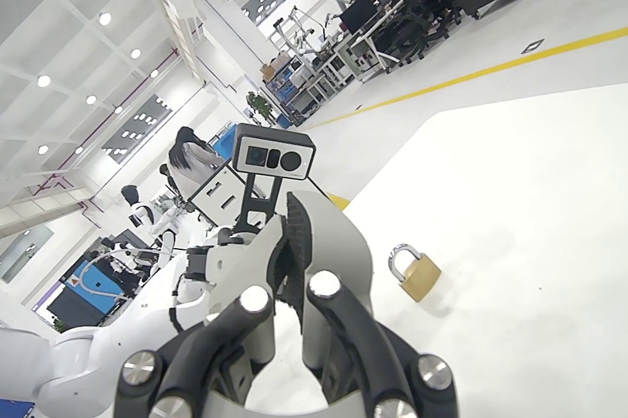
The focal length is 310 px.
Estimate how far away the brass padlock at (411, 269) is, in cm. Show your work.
Physical size ~ 4.0 cm
Endpoints: (399, 282), (426, 255)
Size in the image = sqrt((426 - 399)**2 + (282 - 255)**2) = 38 px
Distance = focal length * physical size / size in the image = 310 * 4.0 / 38 = 32.6 cm
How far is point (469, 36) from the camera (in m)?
3.001
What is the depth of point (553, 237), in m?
0.264
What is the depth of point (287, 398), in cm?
37.8
